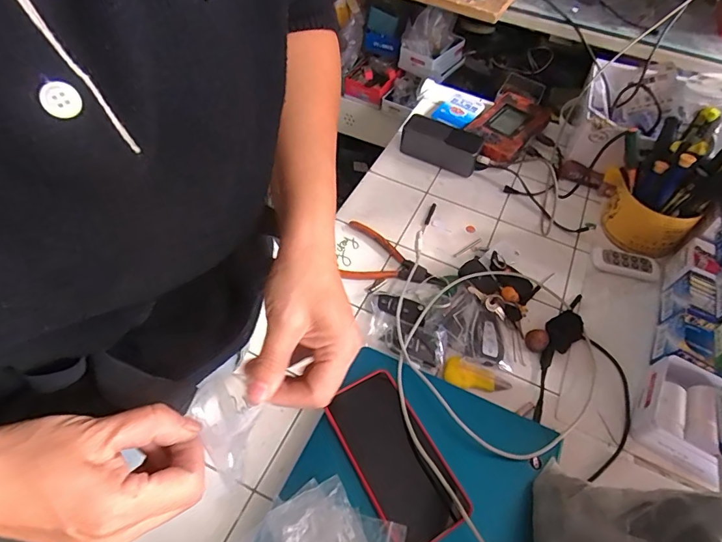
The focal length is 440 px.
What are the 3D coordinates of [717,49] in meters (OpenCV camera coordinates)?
(0.601, -0.373, 0.705)

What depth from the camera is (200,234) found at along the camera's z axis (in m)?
0.266

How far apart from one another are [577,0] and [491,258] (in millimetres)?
586

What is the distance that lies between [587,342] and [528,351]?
0.079 m

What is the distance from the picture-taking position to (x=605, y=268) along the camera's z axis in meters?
0.611

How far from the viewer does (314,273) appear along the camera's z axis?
0.280 m

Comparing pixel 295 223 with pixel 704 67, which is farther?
pixel 704 67

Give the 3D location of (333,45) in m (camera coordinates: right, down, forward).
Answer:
(-0.021, -0.173, 0.341)

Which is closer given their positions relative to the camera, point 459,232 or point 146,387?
point 146,387

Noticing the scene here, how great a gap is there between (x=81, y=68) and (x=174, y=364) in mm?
204

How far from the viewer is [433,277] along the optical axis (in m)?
0.592

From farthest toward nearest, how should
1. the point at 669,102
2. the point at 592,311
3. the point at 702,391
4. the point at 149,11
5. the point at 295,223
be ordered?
1. the point at 669,102
2. the point at 592,311
3. the point at 702,391
4. the point at 295,223
5. the point at 149,11

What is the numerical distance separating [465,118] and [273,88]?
1.868ft

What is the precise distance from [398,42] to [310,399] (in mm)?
1014

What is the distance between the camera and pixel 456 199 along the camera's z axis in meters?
0.698

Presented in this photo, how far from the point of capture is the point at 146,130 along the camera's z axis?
198mm

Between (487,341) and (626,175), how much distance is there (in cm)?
31.4

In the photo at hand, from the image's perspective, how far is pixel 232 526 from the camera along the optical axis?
420mm

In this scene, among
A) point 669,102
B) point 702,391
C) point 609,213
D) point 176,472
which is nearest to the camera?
point 176,472

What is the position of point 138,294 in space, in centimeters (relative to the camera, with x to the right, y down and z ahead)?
(-12.2, 1.3, 25.2)

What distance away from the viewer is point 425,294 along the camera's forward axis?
58.5 centimetres

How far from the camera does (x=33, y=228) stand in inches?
7.33

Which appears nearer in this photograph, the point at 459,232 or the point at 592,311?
the point at 592,311
